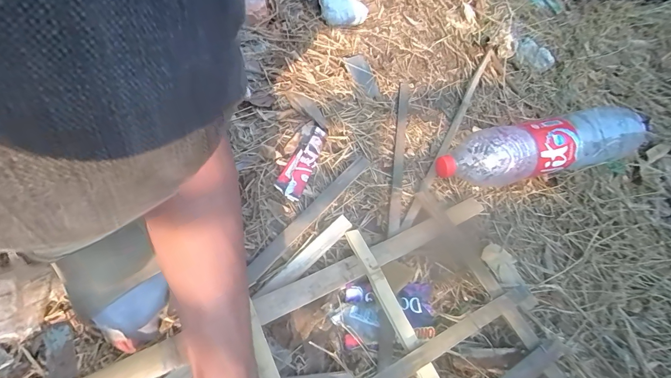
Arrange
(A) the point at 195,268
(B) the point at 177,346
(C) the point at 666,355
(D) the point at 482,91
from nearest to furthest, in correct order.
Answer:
(A) the point at 195,268 < (B) the point at 177,346 < (C) the point at 666,355 < (D) the point at 482,91

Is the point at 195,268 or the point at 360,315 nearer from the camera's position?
the point at 195,268

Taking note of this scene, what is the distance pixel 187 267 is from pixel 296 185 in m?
0.205

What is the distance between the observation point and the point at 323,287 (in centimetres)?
37.5

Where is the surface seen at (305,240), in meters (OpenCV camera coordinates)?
(-0.037, 0.063, 0.420)

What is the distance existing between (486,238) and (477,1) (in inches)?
22.18

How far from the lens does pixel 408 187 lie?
0.491 meters

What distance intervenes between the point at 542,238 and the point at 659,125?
0.405 meters

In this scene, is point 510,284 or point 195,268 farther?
point 510,284

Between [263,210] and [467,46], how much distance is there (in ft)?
1.699

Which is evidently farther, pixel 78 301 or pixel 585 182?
pixel 585 182

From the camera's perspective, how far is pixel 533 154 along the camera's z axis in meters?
0.461

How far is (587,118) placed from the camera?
19.30 inches

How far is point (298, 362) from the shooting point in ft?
1.198

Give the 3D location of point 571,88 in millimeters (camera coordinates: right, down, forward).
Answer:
(445, -189, 649)

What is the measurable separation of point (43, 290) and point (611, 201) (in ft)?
2.481

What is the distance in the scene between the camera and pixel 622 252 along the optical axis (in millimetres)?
465

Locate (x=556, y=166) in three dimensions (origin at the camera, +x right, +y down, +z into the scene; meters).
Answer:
(0.309, -0.032, 0.483)

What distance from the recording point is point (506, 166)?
0.466 metres

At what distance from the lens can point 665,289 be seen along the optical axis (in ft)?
1.425

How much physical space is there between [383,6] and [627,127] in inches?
18.60

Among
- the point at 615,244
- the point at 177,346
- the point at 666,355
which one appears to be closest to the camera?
the point at 177,346

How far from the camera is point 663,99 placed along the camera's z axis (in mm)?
680
